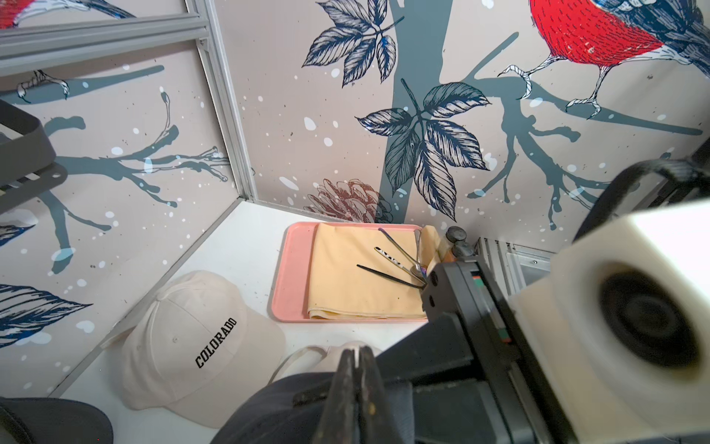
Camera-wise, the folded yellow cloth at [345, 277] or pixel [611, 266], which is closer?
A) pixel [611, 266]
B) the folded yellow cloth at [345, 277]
A
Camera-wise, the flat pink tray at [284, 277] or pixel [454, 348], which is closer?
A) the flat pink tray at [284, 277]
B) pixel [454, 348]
B
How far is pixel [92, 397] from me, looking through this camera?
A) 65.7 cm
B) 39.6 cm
B
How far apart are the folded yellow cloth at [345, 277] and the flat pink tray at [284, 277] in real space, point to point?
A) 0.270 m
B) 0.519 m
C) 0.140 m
C
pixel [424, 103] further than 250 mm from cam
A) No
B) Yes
B
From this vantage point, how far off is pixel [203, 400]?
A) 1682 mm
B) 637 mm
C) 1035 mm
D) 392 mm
D
